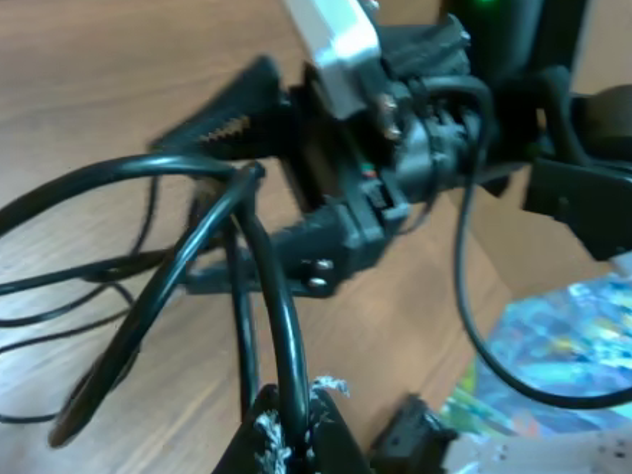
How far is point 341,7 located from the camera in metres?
0.171

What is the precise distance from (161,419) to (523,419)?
0.974 meters

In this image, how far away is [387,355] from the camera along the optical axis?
72.9cm

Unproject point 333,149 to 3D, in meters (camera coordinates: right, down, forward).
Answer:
(0.008, -0.041, 0.222)

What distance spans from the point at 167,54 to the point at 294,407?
2.350 feet

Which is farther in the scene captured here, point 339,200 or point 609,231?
point 609,231

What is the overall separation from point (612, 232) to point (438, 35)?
133 millimetres

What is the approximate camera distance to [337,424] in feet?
0.246

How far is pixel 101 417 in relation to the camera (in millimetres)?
462

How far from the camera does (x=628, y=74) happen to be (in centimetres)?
73.7

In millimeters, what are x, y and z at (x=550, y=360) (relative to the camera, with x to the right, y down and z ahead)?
(519, 275, 1041)

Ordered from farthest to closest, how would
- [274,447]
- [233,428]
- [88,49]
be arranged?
1. [88,49]
2. [233,428]
3. [274,447]

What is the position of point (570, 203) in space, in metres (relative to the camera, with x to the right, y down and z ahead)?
(0.126, -0.016, 0.234)

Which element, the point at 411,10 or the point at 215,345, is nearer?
the point at 215,345

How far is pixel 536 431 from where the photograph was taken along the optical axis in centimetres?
114.6

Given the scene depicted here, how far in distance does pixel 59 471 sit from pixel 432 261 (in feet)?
2.201

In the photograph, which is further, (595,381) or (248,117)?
(595,381)

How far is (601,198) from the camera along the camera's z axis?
22.6 cm

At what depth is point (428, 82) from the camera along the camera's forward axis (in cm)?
20.7

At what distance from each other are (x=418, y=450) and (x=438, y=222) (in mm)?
515

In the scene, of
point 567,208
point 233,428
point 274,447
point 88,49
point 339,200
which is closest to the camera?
point 274,447

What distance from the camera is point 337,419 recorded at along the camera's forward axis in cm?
7.6

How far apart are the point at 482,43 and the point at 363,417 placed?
1.808 ft
